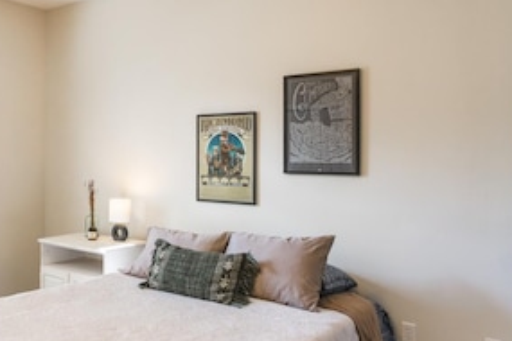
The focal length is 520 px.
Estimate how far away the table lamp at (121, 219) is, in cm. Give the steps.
Edge pixels: (120, 197), (120, 242)
True size: about 35.4 cm
Size in pixels = 242 - 197 = 45 px
Depth = focal length * true size / size in pixels = 520 * 35.4 / 45 = 409.1 cm
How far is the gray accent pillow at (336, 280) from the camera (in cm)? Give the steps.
Edge pixels: (321, 283), (357, 283)
True size: about 20.6 cm
Size in pixels = 357 - 321 = 36 px
Depth = focal length * true size / size in pixels = 520 * 20.6 / 36 = 297.6 cm
